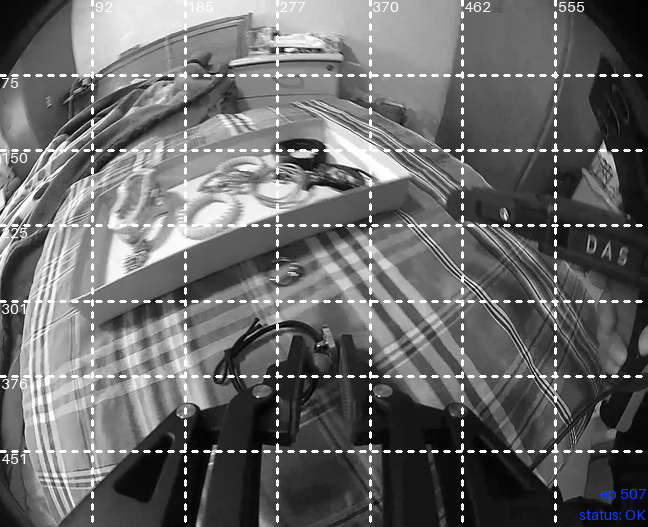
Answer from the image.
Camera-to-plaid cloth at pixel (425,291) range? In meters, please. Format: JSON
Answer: {"value_m": 0.158}
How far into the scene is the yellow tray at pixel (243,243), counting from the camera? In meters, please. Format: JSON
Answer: {"value_m": 0.152}
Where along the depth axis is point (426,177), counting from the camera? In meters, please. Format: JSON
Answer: {"value_m": 0.243}
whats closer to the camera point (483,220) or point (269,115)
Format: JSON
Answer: {"value": "point (483,220)"}
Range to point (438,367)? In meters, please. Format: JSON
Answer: {"value_m": 0.127}
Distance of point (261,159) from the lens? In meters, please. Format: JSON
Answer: {"value_m": 0.234}
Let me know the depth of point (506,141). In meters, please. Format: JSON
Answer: {"value_m": 0.601}
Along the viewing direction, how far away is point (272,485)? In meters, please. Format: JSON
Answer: {"value_m": 0.090}
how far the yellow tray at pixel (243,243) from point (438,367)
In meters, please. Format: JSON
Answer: {"value_m": 0.141}
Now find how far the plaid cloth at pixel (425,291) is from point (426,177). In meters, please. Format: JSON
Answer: {"value_m": 0.155}
